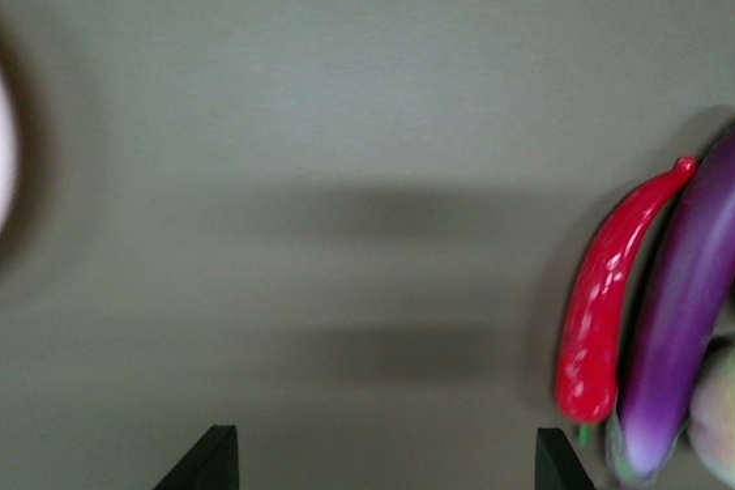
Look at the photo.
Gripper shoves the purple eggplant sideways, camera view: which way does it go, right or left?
right
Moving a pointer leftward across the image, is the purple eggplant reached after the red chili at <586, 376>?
no
